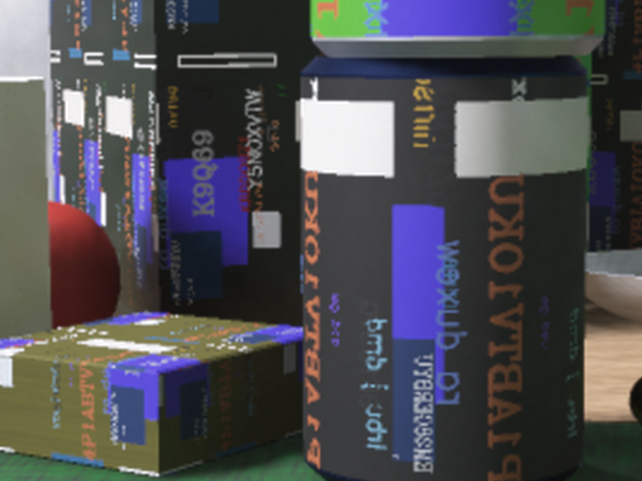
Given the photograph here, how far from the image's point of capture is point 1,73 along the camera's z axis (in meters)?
1.222

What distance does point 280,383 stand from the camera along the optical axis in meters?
0.533

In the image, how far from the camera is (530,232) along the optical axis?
461 millimetres

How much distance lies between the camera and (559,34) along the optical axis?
0.451m

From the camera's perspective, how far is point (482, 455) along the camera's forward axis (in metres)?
0.462

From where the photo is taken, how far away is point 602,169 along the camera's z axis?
0.894 meters

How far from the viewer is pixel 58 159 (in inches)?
32.15

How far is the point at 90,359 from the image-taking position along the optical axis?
505mm
